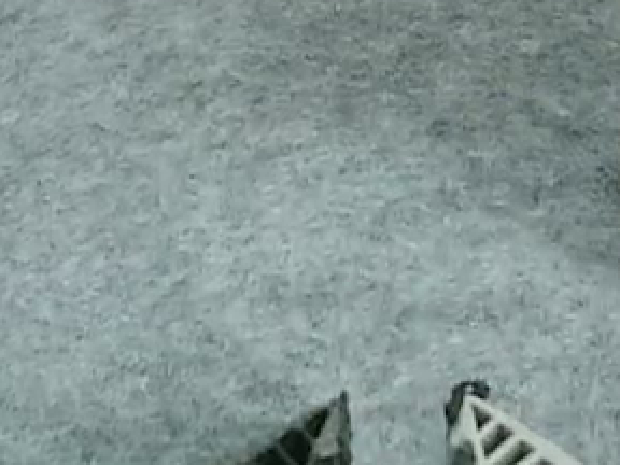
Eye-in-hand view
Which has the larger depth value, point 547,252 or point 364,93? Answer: Point 364,93 is deeper.
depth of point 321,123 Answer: That's 0.255 m.
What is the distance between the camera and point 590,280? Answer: Estimated at 0.211 m.
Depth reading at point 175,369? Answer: It's roughly 0.210 m from the lens.
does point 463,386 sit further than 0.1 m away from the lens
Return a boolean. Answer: True
